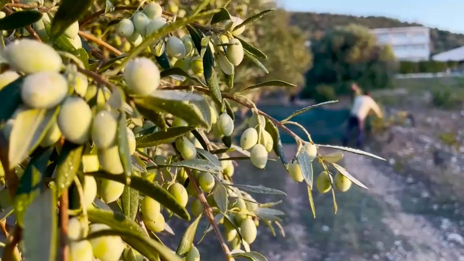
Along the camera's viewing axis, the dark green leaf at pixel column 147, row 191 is 0.40 m out.
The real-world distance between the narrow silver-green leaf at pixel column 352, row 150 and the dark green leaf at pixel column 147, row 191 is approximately 0.14 m.
